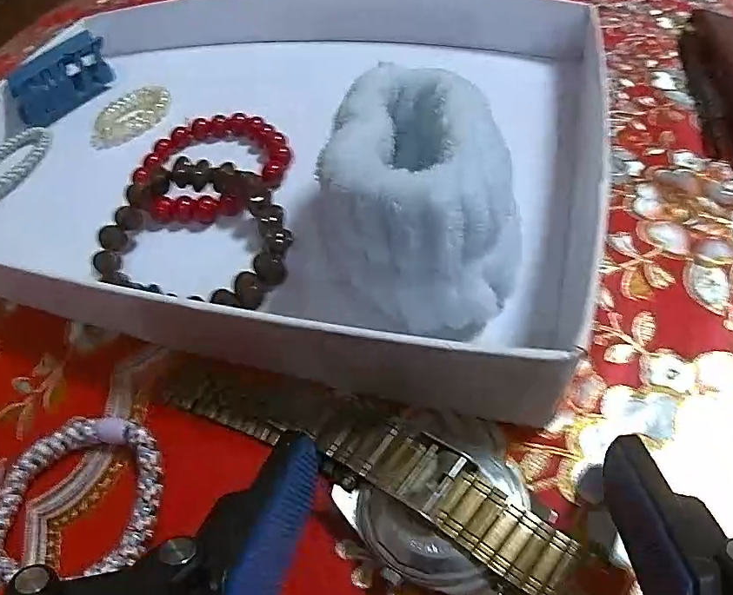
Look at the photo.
distance from camera to point (158, 181), in millimeters? Return JSON. -> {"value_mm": 184}
Point (158, 181) is how far from point (84, 309), in millimeters? Return JSON. -> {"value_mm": 57}
Tell me the distance from the viewpoint to point (199, 247). Report lengths in millimeters. Return JSON. -> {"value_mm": 178}
Depth-wise, which is further back, point (56, 430) or point (124, 339)? Return JSON. -> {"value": "point (124, 339)"}
Point (563, 229) or point (445, 557): which one is nearer the camera? Return JSON. -> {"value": "point (445, 557)"}
Estimate depth: point (84, 309). Report lengths in millimeters. Return JSON. -> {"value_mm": 151}
how far apart point (563, 229) and point (124, 339)
Report lengths in millimeters. Return JSON. -> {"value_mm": 146}
Say how far point (199, 247) is from point (56, 430). Report lengths in millimeters. Return JSON. -> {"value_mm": 77}
